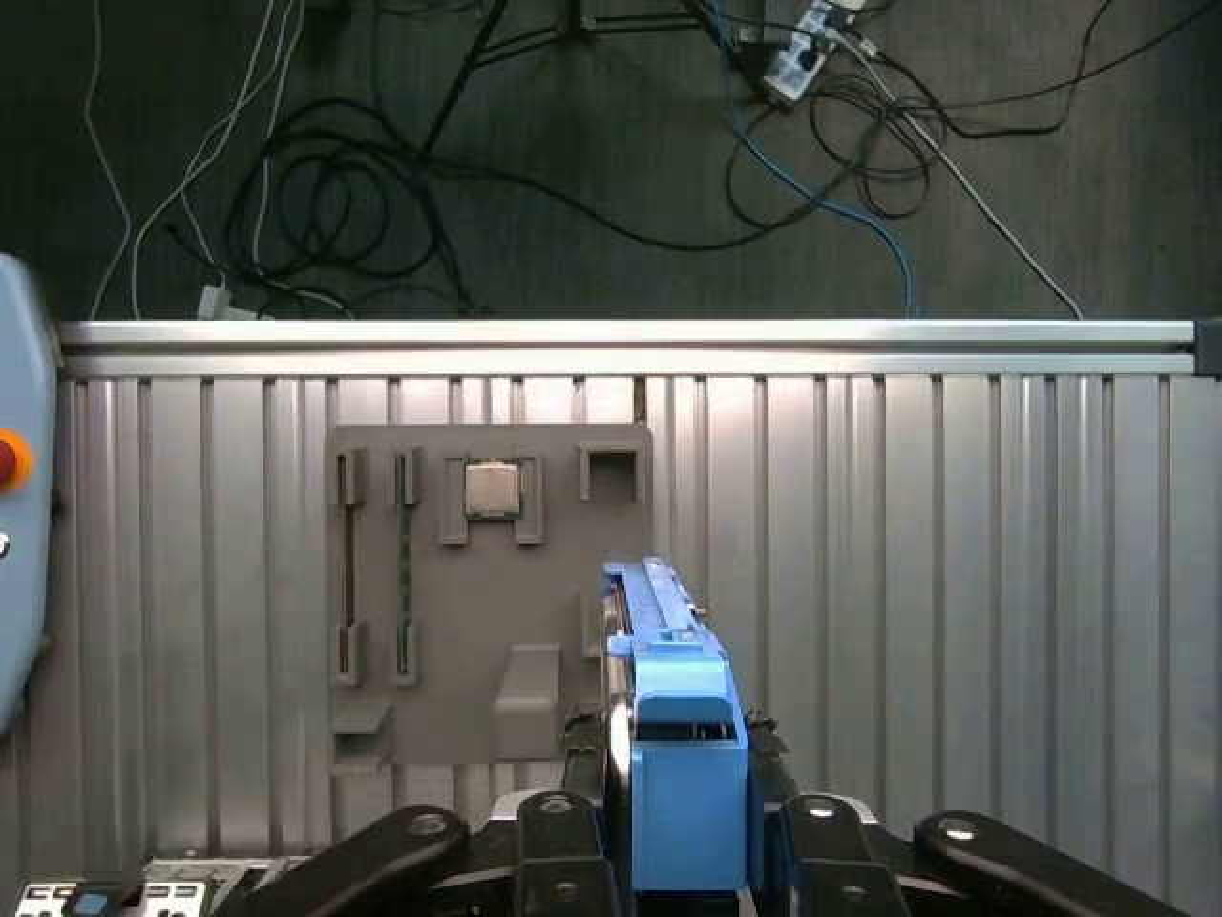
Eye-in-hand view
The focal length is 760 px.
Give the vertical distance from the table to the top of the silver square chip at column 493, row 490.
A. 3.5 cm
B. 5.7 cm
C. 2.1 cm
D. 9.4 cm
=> C.
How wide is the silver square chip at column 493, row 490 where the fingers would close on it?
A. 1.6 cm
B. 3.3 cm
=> B.
